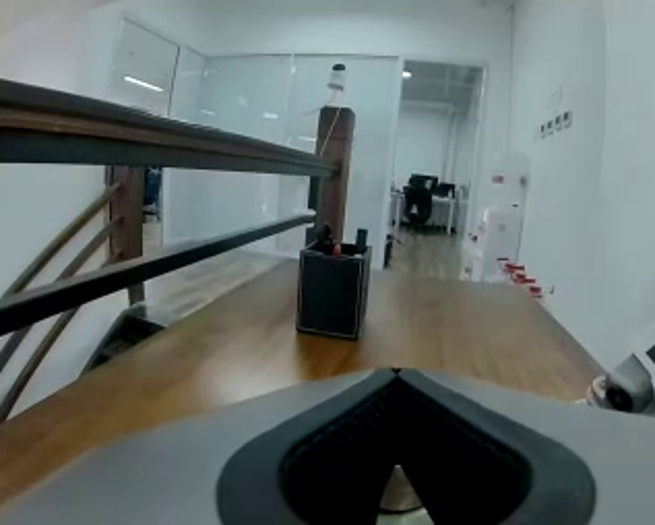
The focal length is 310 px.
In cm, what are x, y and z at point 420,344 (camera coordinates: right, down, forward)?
(13.1, 12.2, 44.0)

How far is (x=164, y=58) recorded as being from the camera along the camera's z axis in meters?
3.343

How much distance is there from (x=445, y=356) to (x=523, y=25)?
3.598m

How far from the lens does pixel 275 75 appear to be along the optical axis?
354.9 cm

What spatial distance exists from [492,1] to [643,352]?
14.207ft

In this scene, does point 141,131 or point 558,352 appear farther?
point 141,131

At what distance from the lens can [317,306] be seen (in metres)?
0.448

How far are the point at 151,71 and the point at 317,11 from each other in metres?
2.150

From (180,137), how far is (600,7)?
203.3cm

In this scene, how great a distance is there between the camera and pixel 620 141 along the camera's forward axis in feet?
3.291

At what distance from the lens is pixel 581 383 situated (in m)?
0.318

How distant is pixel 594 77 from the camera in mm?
1086

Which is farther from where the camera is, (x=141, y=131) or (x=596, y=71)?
(x=596, y=71)

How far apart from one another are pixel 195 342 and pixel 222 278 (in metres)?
2.679

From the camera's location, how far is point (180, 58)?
11.410 feet

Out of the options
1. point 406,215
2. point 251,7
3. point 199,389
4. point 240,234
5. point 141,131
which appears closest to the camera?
point 199,389

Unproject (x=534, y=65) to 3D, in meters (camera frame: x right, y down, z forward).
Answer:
(1.740, -1.723, 1.986)

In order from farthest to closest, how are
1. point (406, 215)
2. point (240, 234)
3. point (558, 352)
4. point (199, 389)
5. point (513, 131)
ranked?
1. point (406, 215)
2. point (513, 131)
3. point (240, 234)
4. point (558, 352)
5. point (199, 389)

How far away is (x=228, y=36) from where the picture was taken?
3.570 meters

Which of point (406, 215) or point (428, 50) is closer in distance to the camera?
point (428, 50)

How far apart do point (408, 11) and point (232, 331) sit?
13.189ft

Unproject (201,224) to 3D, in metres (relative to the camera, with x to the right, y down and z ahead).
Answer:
(-1.648, -0.465, 4.089)

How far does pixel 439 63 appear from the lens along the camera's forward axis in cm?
300.1
